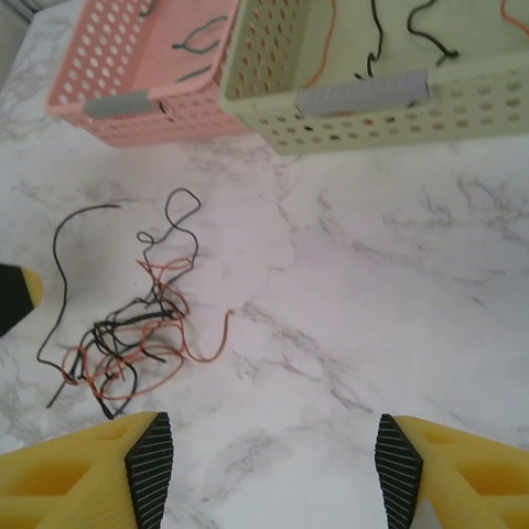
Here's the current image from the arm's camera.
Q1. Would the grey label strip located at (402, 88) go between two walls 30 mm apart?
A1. Yes.

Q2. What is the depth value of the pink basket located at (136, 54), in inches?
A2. 19.9

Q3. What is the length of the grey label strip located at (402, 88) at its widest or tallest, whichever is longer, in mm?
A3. 76

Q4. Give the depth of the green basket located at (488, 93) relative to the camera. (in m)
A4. 0.247

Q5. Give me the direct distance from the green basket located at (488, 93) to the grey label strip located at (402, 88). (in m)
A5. 0.052

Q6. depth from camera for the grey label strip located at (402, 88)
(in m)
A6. 0.240

